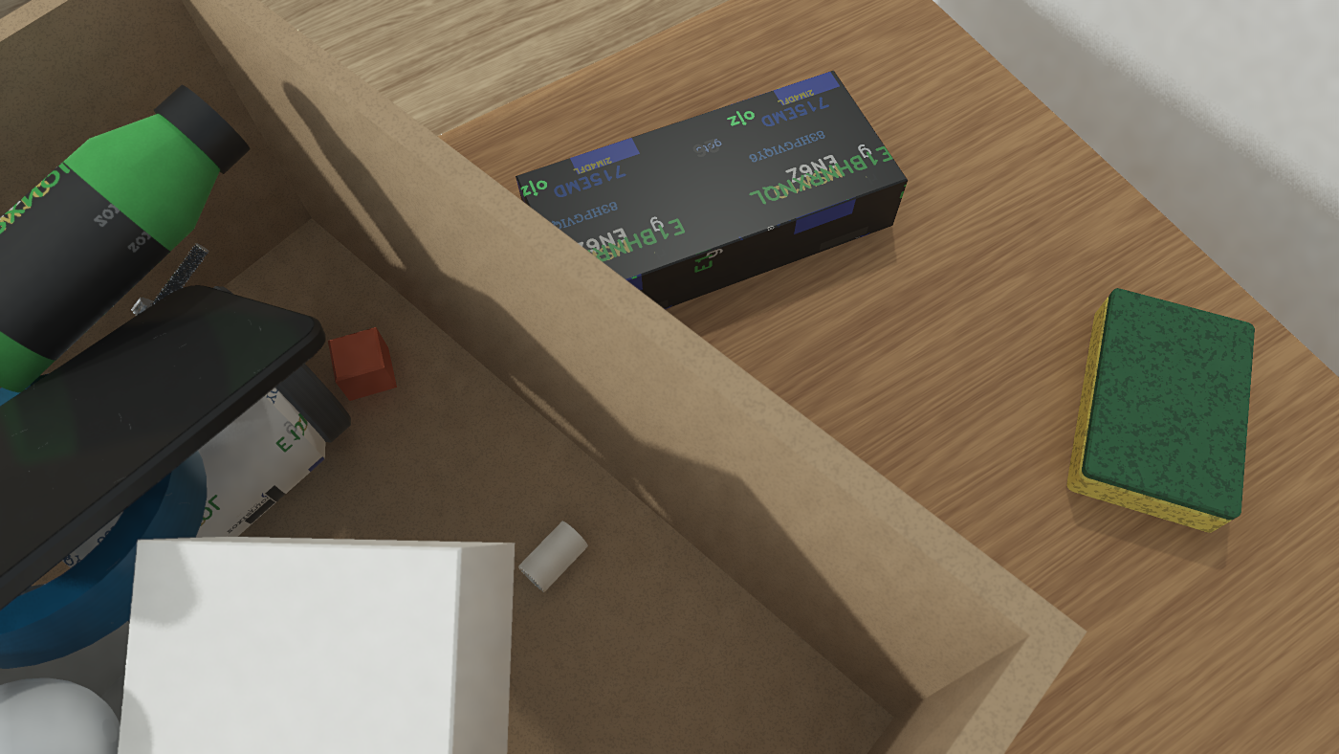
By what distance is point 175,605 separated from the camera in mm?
264

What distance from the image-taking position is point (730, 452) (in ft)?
0.949

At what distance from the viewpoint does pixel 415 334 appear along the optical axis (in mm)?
463

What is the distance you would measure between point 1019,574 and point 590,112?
0.334 metres

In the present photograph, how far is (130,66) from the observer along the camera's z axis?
1.208ft

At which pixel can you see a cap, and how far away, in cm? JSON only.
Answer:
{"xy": [553, 556], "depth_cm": 39.5}

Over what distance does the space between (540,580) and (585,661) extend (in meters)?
0.039

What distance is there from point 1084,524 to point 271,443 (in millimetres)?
351

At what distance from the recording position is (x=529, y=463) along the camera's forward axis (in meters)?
0.431

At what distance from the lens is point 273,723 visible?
0.253 m

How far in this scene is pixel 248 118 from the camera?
0.426 meters

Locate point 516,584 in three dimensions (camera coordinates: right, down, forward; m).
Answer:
(-0.067, 0.091, 0.405)

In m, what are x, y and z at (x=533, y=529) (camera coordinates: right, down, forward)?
(-0.061, 0.069, 0.416)

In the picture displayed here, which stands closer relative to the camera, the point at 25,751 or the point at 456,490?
the point at 25,751

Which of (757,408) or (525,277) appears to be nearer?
(757,408)

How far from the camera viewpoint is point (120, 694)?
383 mm

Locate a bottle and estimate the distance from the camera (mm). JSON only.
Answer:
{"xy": [103, 227], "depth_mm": 305}

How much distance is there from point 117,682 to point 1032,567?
39.3cm

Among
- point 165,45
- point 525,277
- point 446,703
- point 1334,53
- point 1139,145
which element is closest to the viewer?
point 446,703
